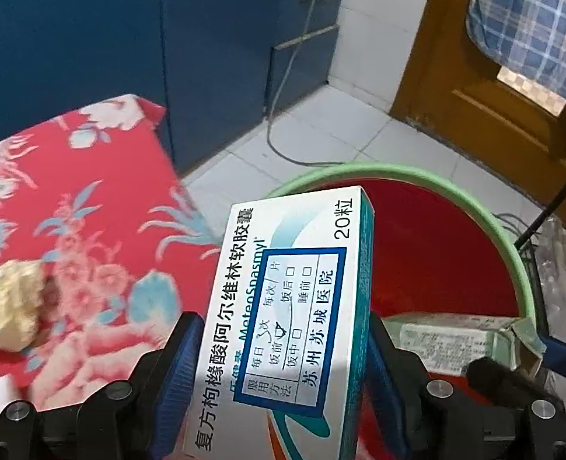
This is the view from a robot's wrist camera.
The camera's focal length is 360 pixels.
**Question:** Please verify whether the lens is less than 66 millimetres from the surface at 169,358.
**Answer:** No

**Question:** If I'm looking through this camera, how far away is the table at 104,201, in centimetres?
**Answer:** 21.2 centimetres

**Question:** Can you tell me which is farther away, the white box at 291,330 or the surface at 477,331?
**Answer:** The surface at 477,331

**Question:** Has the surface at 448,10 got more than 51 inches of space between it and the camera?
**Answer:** No

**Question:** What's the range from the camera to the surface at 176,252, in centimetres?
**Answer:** 19.7 centimetres

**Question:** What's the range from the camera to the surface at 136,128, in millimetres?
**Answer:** 258 millimetres

